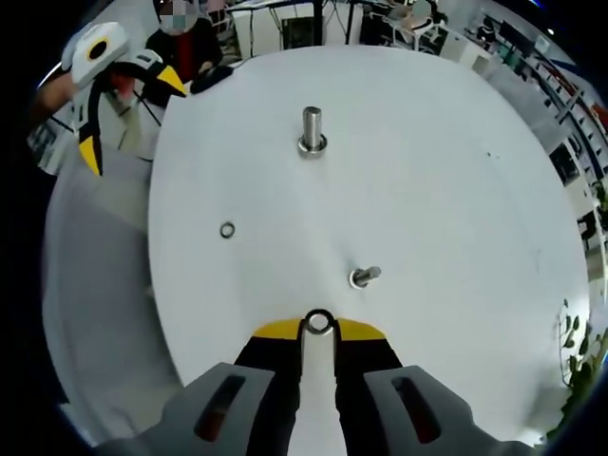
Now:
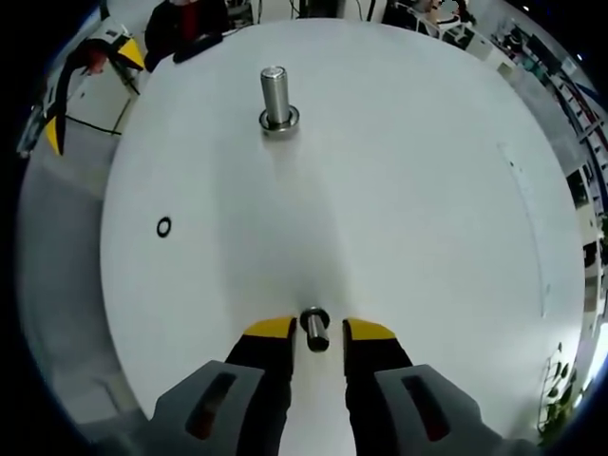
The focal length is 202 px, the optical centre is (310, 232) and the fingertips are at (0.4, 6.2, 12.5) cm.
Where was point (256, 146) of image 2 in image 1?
[295, 165]
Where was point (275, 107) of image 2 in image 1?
[310, 135]
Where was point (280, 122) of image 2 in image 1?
[313, 146]
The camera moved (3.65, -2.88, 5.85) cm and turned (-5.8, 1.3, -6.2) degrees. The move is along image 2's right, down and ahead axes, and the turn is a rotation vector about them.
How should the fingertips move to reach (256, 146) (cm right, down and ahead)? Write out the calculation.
Match in image 1: (295, 165)
Lens distortion: too large to triangulate
Depth ≈ 16.6 cm
Right of the camera ≈ -4.9 cm
Down from the camera ≈ -7.7 cm
From the fingertips = (right, down, depth) - fingertips = (-4.9, -7.7, 16.6) - (0.4, 6.2, 12.5) = (-5.3, -13.9, 4.1) cm
Between the fingers? no
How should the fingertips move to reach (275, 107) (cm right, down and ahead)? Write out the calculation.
Match in image 1: (310, 135)
Lens distortion: too large to triangulate
Depth ≈ 13.4 cm
Right of the camera ≈ -2.8 cm
Down from the camera ≈ -9.7 cm
From the fingertips = (right, down, depth) - fingertips = (-2.8, -9.7, 13.4) - (0.4, 6.2, 12.5) = (-3.2, -15.9, 0.9) cm
Between the fingers? no
